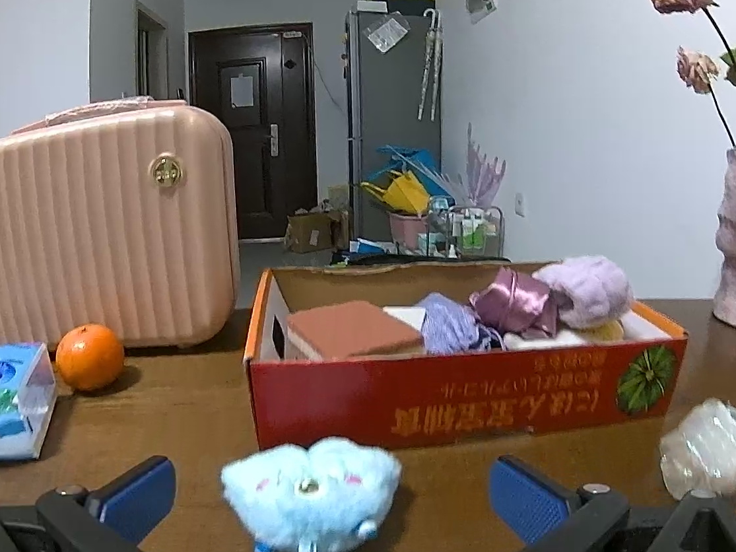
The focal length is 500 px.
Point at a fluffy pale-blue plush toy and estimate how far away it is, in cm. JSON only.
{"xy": [312, 503], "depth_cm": 21.9}
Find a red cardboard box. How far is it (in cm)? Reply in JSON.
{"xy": [401, 402], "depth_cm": 30.0}
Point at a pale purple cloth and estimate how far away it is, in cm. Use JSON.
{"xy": [595, 288], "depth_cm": 32.6}
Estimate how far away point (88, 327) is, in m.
0.399
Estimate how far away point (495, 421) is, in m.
0.313
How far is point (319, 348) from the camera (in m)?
0.327
